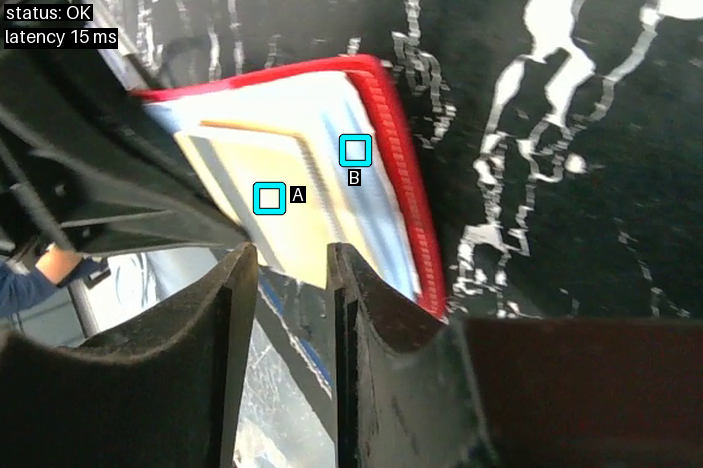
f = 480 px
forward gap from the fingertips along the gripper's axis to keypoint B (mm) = 20
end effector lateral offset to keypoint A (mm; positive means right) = -9
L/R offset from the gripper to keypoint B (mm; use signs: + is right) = 20
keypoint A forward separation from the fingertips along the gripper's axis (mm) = 33
